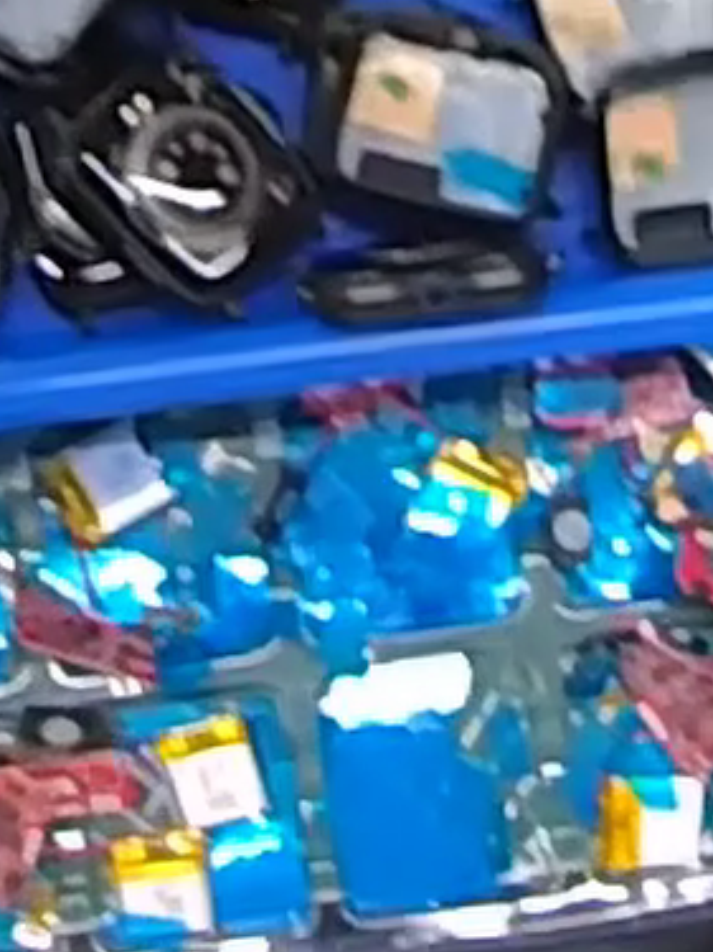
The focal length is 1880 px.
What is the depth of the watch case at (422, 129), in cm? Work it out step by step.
Endpoints: (310, 115), (564, 115)
Actual size: about 4.8 cm
Apparent size = 564 - 310 = 254 px
Depth = focal length * actual size / apparent size = 1880 * 4.8 / 254 = 35.5 cm
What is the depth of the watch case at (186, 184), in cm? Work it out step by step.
Endpoints: (111, 80), (269, 282)
Actual size: about 4.6 cm
Apparent size = sqrt((269 - 111)^2 + (282 - 80)^2) = 256 px
Depth = focal length * actual size / apparent size = 1880 * 4.6 / 256 = 33.8 cm
